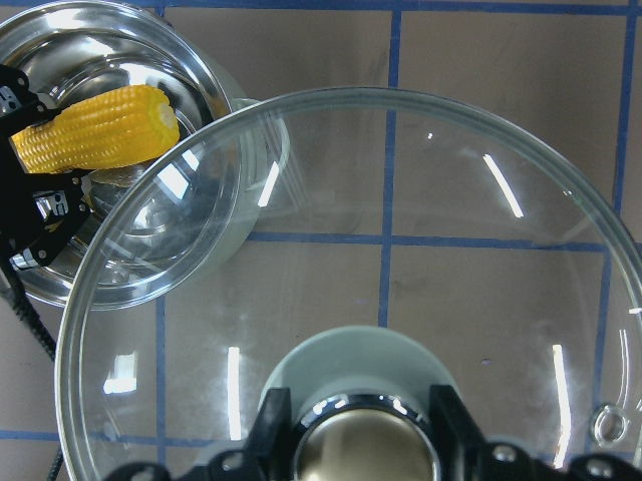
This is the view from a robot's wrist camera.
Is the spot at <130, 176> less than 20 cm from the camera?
No.
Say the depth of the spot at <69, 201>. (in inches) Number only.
13
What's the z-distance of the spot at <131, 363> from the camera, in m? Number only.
0.48
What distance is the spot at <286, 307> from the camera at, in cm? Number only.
45
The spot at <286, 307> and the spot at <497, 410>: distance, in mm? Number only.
226
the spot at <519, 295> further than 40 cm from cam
Yes.
